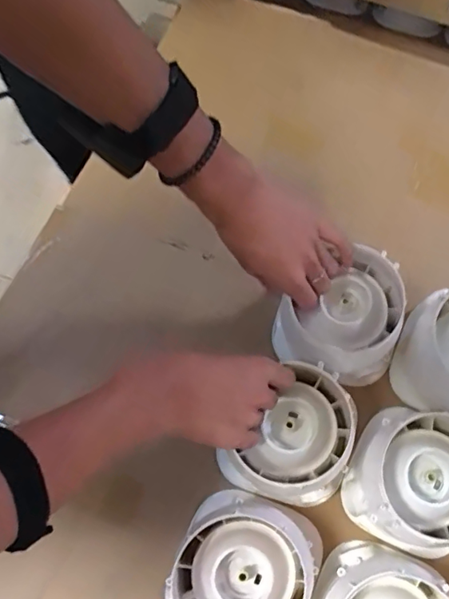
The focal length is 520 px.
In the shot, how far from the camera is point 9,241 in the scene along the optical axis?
1.22 meters

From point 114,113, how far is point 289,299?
0.746ft

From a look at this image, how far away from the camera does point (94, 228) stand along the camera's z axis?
67.3cm

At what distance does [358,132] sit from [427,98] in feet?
0.33

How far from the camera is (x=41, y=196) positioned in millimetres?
1262

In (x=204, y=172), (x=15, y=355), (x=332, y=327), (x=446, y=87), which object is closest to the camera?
(x=204, y=172)

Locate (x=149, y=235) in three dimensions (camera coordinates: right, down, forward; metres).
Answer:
(-0.086, -0.072, 0.660)

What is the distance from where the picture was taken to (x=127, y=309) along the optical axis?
642 millimetres

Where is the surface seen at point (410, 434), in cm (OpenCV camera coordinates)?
(18.8, 13.8, 49.6)

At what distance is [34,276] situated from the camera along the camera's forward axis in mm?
656

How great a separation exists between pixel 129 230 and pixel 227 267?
0.419ft

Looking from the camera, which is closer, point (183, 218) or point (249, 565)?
point (249, 565)

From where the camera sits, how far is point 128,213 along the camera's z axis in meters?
0.67

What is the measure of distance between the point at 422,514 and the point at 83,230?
1.645ft

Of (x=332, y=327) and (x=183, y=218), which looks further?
(x=183, y=218)

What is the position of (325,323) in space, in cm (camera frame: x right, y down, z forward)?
(11.0, 2.7, 55.1)

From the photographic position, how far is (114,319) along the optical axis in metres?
0.64

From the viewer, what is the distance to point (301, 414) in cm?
51.4

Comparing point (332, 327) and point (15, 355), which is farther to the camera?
point (15, 355)

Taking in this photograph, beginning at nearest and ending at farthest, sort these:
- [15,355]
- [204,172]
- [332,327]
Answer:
[204,172], [332,327], [15,355]

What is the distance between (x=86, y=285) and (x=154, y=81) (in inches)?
12.82

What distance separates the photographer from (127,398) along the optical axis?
14.84 inches

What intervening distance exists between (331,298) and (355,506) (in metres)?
0.23
